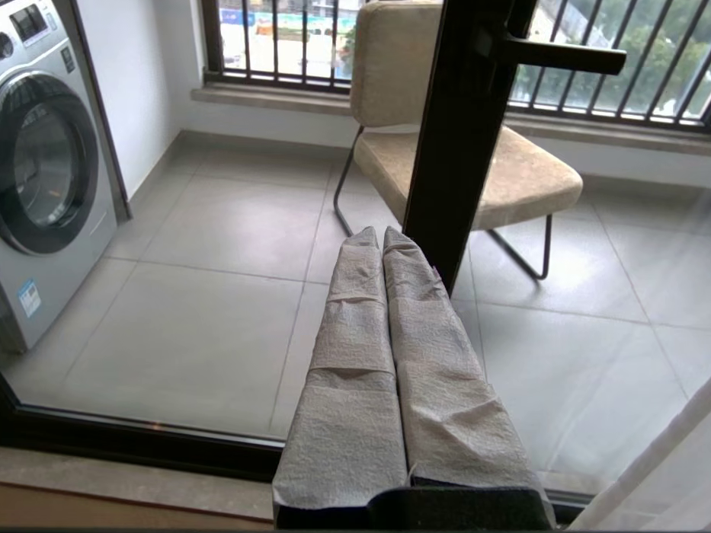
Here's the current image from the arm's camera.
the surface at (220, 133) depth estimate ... 2.2 meters.
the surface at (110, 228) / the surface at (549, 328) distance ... 1.5 meters.
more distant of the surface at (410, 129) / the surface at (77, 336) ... The surface at (410, 129).
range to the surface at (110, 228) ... 1.7 meters.
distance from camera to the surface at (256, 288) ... 1.6 meters.
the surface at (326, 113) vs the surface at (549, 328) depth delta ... 0.5 meters.
